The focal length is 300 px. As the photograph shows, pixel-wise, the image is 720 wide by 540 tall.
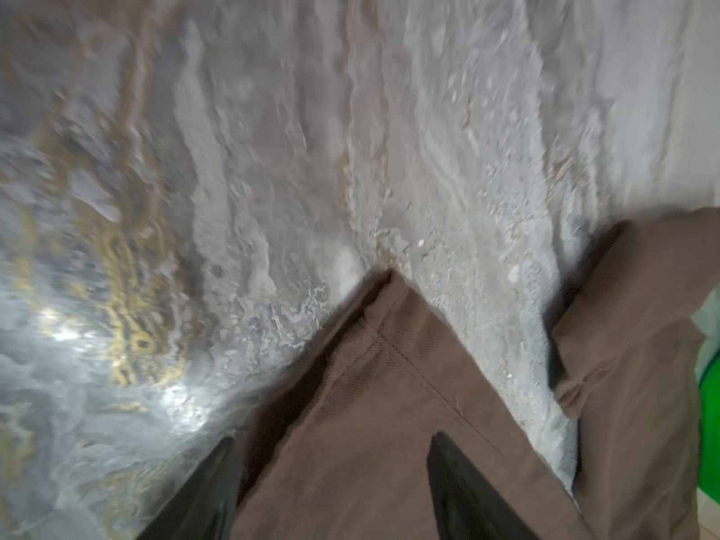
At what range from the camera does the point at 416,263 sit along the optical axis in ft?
0.510

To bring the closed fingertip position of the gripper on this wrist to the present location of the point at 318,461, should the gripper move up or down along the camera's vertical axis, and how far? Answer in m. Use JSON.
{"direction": "down", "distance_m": 0.039}

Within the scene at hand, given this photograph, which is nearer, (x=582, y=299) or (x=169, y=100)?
(x=169, y=100)

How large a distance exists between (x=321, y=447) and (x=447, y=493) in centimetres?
8.9

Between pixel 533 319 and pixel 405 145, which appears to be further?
pixel 533 319

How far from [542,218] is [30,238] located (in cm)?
23.7

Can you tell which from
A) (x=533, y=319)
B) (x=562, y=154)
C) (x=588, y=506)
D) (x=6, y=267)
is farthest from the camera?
(x=588, y=506)

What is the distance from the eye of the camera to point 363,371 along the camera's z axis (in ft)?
0.502

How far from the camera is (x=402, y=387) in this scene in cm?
16.8

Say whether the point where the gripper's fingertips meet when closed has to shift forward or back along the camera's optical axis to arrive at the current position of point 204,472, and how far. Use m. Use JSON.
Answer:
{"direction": "back", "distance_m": 0.020}

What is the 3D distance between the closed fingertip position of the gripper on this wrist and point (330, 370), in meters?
0.052

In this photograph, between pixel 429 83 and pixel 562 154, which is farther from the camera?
pixel 562 154

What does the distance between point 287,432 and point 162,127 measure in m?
0.127

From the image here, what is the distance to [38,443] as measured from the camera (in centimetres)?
9.2

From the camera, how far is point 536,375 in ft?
0.768

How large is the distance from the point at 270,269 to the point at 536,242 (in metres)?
0.165

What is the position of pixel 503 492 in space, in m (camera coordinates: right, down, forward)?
(0.113, 0.166, 0.247)

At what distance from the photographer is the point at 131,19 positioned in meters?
0.084

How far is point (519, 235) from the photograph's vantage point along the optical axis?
7.41 inches

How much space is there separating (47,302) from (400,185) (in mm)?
136

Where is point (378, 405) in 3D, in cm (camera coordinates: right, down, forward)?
(0.9, 6.8, 16.3)

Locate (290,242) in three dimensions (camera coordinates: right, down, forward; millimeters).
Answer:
(-29, -10, 121)

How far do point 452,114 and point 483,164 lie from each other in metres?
0.031

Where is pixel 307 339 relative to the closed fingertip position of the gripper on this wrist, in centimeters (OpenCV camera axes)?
(-1.5, -2.4, 4.2)

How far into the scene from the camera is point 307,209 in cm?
12.1

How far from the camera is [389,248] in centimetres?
14.5

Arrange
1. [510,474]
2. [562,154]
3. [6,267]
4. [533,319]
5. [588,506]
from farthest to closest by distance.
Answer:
[588,506], [510,474], [533,319], [562,154], [6,267]
